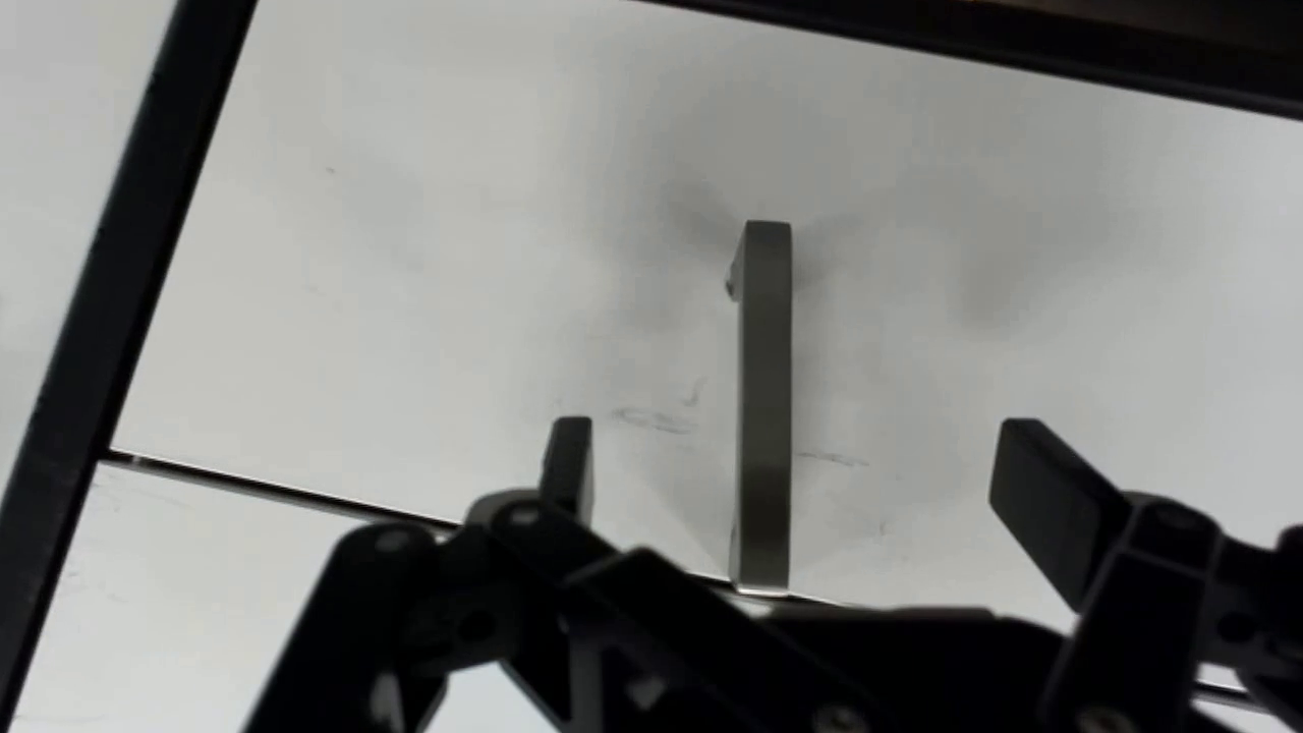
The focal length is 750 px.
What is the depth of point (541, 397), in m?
0.208
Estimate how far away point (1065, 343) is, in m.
0.210
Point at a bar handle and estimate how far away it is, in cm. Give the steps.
Location: (766, 407)
Edges: (759, 221), (759, 590)
Size in the image = 590 - 221 = 369 px
Actual size ~ 8.9 cm
Distance = focal length * actual size / size in the image = 750 * 8.9 / 369 = 18.1 cm
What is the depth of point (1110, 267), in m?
0.214
